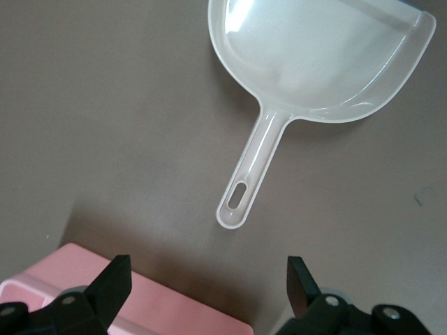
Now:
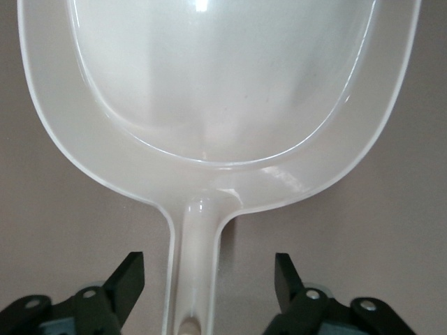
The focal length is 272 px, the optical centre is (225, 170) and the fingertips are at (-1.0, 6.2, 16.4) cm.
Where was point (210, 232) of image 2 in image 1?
[279, 125]
